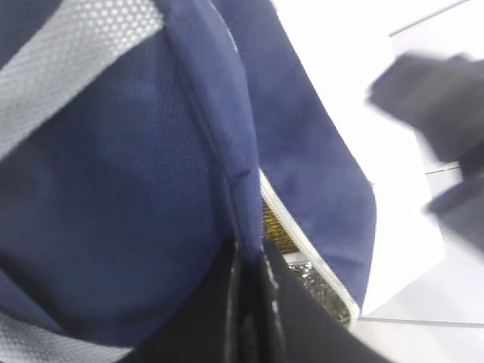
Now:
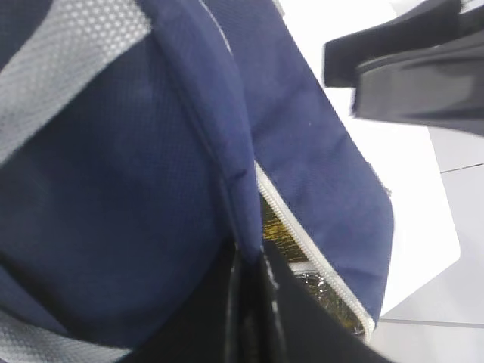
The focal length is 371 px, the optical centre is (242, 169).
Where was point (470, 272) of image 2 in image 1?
[454, 272]
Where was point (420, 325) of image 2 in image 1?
[405, 324]
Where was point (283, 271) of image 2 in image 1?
on the gripper
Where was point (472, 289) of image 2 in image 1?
[456, 288]
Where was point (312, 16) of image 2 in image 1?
[300, 17]
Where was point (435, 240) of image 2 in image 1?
[420, 240]
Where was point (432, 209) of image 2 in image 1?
[417, 210]
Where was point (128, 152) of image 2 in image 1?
moved
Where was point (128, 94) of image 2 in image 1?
moved
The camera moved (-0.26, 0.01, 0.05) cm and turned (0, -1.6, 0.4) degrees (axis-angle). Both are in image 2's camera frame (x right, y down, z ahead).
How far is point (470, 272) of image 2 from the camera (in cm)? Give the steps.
Match in image 1: (454, 272)
Lens distortion: small
Without the rotation = (454, 272) rotated by (0, 1.6, -0.4) degrees = (469, 272)
Shift in x = 469 − 470 = -1 px, too small to triangulate
Estimated depth ≈ 91.2 cm
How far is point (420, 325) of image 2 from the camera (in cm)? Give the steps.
Match in image 1: (405, 324)
Lens distortion: small
Without the rotation = (405, 324) rotated by (0, 1.6, -0.4) degrees = (419, 325)
Shift in x = 419 − 420 = -1 px, too small to triangulate
Estimated depth ≈ 100.4 cm
